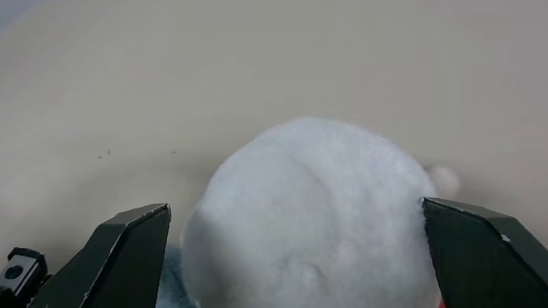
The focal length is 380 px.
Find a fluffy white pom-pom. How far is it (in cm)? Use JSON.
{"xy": [308, 272], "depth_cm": 9.0}
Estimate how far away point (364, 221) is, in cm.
9.4
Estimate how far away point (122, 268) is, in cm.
7.1
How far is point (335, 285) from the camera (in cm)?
8.9
